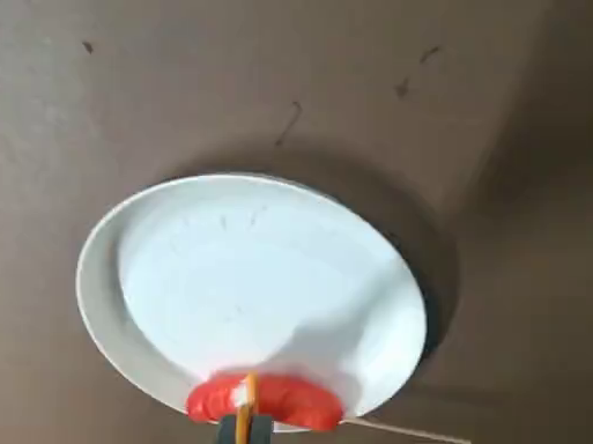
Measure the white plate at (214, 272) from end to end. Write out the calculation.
Real size ≈ 18.0 cm
Edges: (76, 288), (423, 298)
Size in pixels = √((423 - 76)² + (298 - 288)²) = 347 px
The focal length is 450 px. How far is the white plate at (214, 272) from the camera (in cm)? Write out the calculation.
Depth = focal length × real size / size in pixels = 450 × 18.0 / 347 = 23.3 cm
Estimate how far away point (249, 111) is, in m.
0.182
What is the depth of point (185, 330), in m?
0.263
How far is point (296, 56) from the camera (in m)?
0.167
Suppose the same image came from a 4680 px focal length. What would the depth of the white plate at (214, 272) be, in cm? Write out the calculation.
Depth = focal length × real size / size in pixels = 4680 × 18.0 / 347 = 242.8 cm
